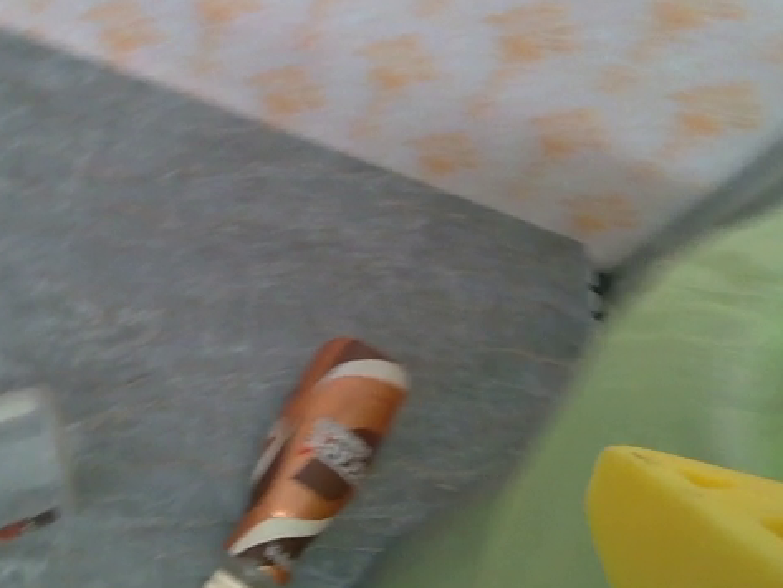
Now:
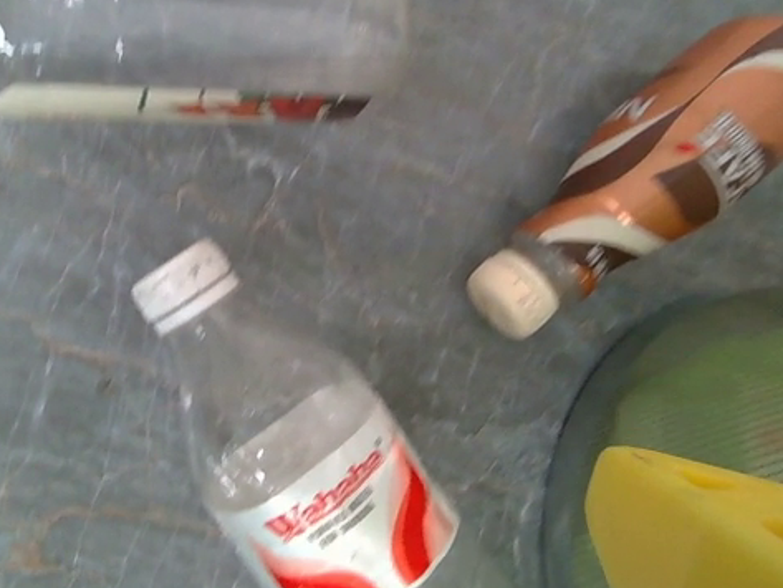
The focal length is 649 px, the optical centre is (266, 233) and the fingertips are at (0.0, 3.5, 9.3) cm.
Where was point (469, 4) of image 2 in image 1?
[155, 386]
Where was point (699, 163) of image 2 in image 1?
[317, 458]
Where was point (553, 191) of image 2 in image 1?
[245, 506]
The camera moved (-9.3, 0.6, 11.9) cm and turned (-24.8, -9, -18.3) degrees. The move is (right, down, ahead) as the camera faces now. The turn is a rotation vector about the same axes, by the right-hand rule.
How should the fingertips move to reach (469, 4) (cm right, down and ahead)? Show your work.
In image 1: (155, 386)
Lens distortion: small
Corrected for the turn = (155, 386) rotated by (24.8, 9, 18.3) degrees = (261, 79)
Parallax in x = 261 - 469 = -208 px
Pixels from centre = 261 - 266 = -5 px
Depth = (focal length * move right - pixels from centre * move ahead) / parallax = (649 * (-9.3) - (-5) * 11.9) / (-208) = (-6035.7 - (-59.5)) / (-208) = -5976.2 / (-208) = 28.7 cm
Right of the camera = (x - centre x) * depth / focal length = (469 - 266) * 28.7 / 649 = 9.0 cm
Down from the camera = (y - centre y) * depth / focal length = (4 - 233) * 28.7 / 649 = -10.1 cm
From the fingertips = (right, down, depth) - fingertips = (9.0, -10.1, 28.7) - (0.0, 3.5, 9.3) = (9.0, -13.6, 19.4) cm
Between the fingers? no
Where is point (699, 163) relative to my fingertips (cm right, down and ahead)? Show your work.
In image 1: (317, 458)
Lens distortion: small
Corrected for the turn = (317, 458) rotated by (24.8, 9, 18.3) degrees = (388, 194)
Parallax in x = 388 - 699 = -311 px
Pixels from centre = 388 - 266 = 122 px
Depth = (focal length * move right - pixels from centre * move ahead) / parallax = (649 * (-9.3) - 122 * 11.9) / (-311) = (-6035.7 - 1451.8) / (-311) = -7487.5 / (-311) = 24.1 cm
Right of the camera: about 16.3 cm
Down from the camera: about -2.6 cm
From the fingertips = (right, down, depth) - fingertips = (16.3, -2.6, 24.1) - (0.0, 3.5, 9.3) = (16.3, -6.1, 14.8) cm
Between the fingers? no
